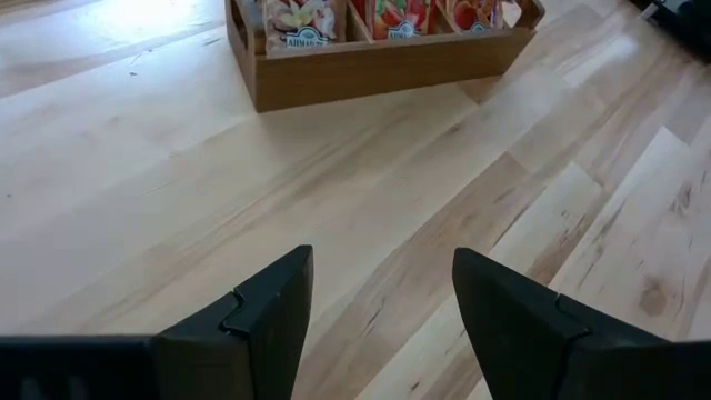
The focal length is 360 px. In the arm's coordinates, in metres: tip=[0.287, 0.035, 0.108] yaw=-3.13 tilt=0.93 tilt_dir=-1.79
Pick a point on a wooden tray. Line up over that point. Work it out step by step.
Wooden tray: pixel (359, 67)
Going straight down, the gripper lands at: (320, 335)
Offset right in the image ≈ 0.010 m
Offset up in the image ≈ 0.175 m
Image right, in the arm's axes = (cos(yaw), sin(yaw)) = (cos(-3.13), sin(-3.13)) = (-1.000, -0.012)
Image up, in the arm's axes = (-sin(yaw), cos(yaw)) = (0.012, -1.000)
Move = offset right · image right + offset up · image up = 0.010 · (-1.000, -0.012) + 0.175 · (0.012, -1.000) = (-0.008, -0.175) m
New position = tip + move = (0.287, 0.035) + (-0.008, -0.175) = (0.279, -0.140) m
Distance to move = √((-0.008)² + (-0.175)²) = 0.175 m
Lined up to begin with (within 0.02 m)? 0.175 ≥ 0.02, so no
